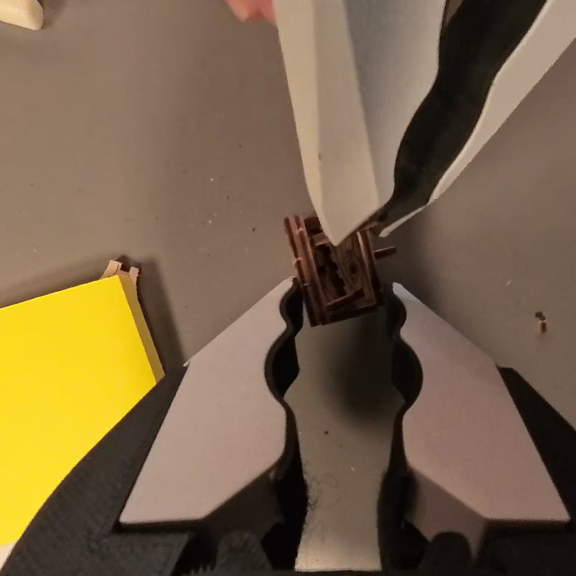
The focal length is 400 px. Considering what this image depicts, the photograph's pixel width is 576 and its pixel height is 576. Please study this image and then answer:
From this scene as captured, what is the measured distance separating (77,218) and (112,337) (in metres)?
0.04

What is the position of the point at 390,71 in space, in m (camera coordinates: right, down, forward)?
(0.017, -0.033, 0.064)

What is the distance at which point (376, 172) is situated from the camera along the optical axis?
0.08 meters

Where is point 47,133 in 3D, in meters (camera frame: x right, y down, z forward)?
(-0.081, -0.052, 0.164)

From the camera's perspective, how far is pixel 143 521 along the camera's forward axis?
0.209 ft

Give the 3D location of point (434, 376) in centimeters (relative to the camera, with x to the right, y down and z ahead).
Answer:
(3.4, 2.0, 8.6)

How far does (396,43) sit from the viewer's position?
2.40 inches

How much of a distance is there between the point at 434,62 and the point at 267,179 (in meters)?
0.10

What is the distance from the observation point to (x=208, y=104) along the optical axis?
0.16 m

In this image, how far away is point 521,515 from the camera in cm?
5.5

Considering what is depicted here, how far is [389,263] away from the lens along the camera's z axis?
0.15 m

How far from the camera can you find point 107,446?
7.8 centimetres

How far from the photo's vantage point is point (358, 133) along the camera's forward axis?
2.83 inches

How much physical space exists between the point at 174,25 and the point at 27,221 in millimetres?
88

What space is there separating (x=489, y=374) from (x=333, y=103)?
65 mm

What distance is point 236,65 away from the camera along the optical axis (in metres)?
0.16
